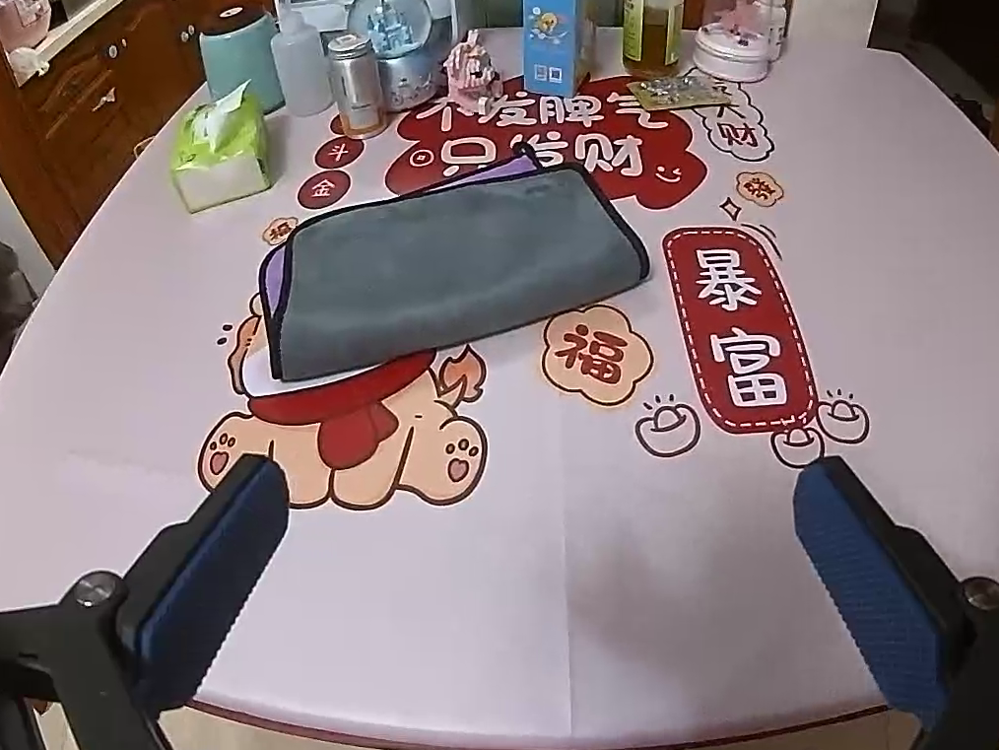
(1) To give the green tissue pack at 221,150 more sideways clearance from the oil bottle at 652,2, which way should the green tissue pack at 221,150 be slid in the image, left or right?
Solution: left
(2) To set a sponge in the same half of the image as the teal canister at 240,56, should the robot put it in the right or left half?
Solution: left
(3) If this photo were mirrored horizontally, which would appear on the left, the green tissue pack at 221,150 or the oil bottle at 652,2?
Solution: the oil bottle
